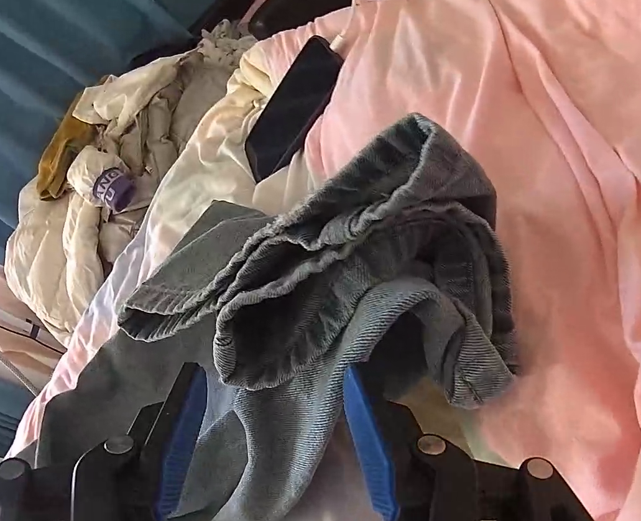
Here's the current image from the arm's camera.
distance from camera to the point at (x=73, y=199)? I need it in cm. Roughly is fine. Answer in a sentence. The depth is 81 cm.
Please give distance of the point at (x=252, y=55) from the point at (x=154, y=158). I need it in cm. Roughly is fine. Tell me briefly. Approximately 48 cm.
From the camera, how far is the point at (x=472, y=465)? I need it in cm. Roughly is fine. Answer in a sentence. I'd say 7 cm.
How distant is the point at (x=562, y=259) from the point at (x=143, y=244)? I need it in cm. Roughly is fine. Tell me briefly. Best guess: 43 cm.
Camera-to-point at (x=252, y=55) range? I need it in cm. Roughly is fine. Tell me briefly. 39 cm.
How far does the camera sit from the point at (x=354, y=17)? I need it in cm. Roughly is fine. Tell me briefly. Roughly 30 cm.
For this image, is the camera closer to the point at (x=154, y=158) or not, when compared with the point at (x=562, y=259)? Yes or no? No
In this image, is the point at (x=143, y=244) over 20 cm away from the camera? Yes or no? Yes
